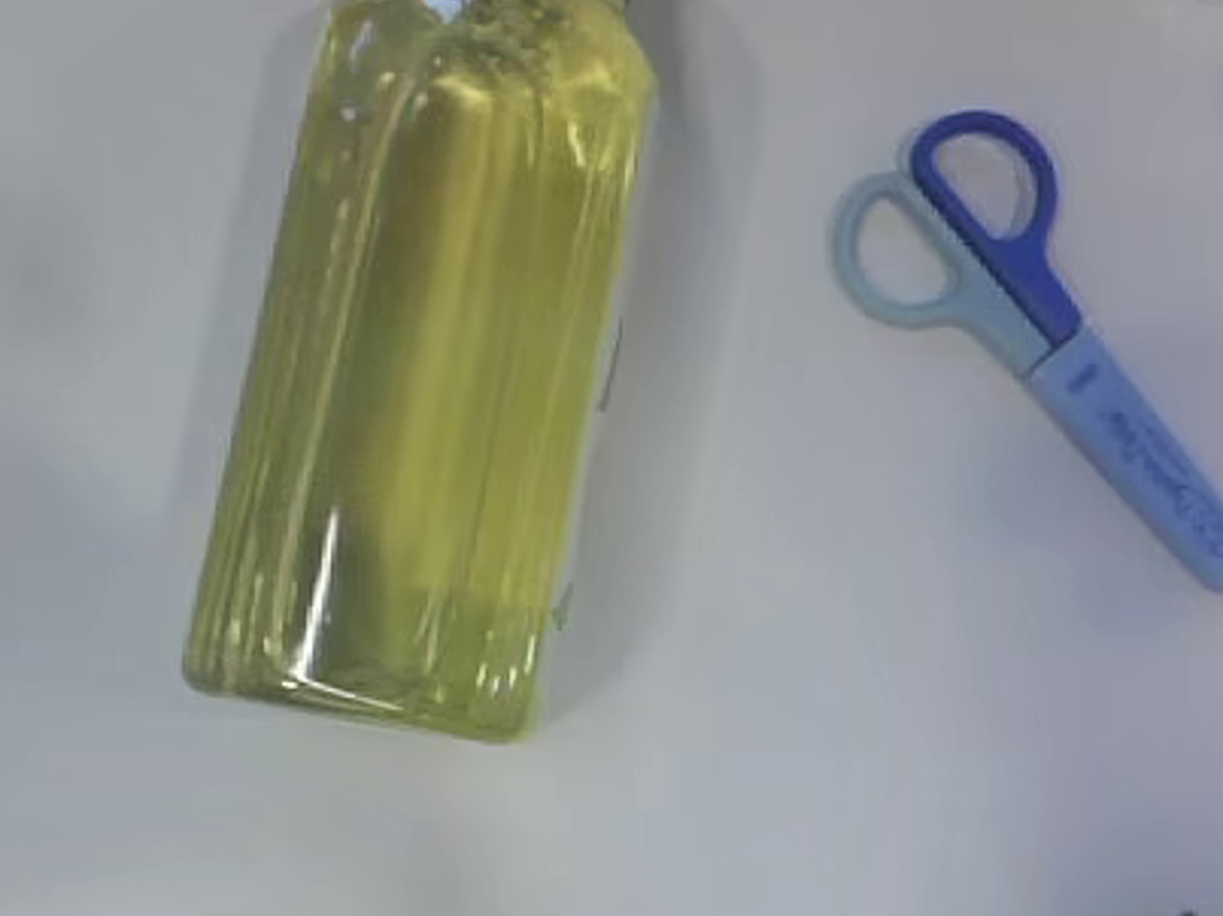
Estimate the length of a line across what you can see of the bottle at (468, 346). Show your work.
Physical span ≈ 5.9 cm
Edge pixels: (263, 303), (604, 375)
Span in the image = √((604 − 263)² + (375 − 303)²) = 349 px
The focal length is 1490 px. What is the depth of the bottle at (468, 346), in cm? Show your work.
Depth = focal length × physical span ÷ span in the image = 1490 × 5.9 ÷ 349 = 25.2 cm
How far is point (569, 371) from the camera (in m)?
0.27
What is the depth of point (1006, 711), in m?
0.32
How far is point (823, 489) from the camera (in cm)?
32.1
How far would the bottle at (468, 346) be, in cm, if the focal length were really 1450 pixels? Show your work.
Depth = focal length × physical span ÷ span in the image = 1450 × 5.9 ÷ 349 = 24.5 cm
